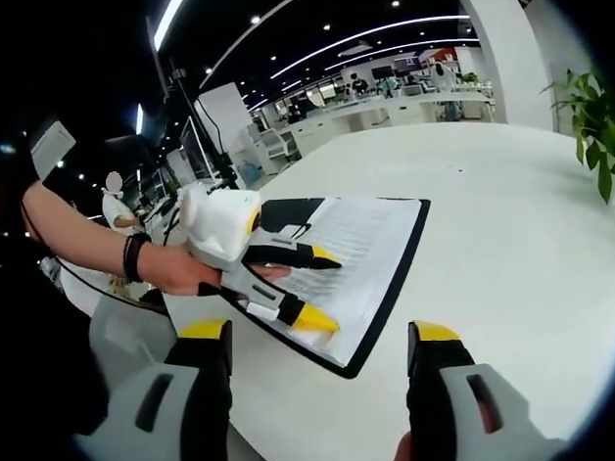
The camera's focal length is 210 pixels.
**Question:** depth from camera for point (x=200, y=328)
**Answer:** Close to 12.2 centimetres.

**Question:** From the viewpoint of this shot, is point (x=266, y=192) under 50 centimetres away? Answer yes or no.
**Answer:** No

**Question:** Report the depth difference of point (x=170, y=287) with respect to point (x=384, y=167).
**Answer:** About -31.5 centimetres.

